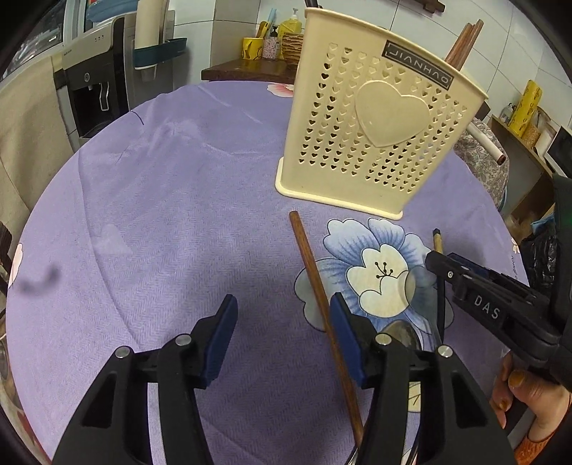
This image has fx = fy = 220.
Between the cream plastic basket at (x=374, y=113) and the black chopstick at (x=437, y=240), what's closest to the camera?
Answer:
cream plastic basket
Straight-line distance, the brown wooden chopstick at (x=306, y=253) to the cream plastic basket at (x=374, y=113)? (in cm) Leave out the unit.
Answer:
11.0
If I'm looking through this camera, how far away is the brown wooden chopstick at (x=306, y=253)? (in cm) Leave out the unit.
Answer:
15.6
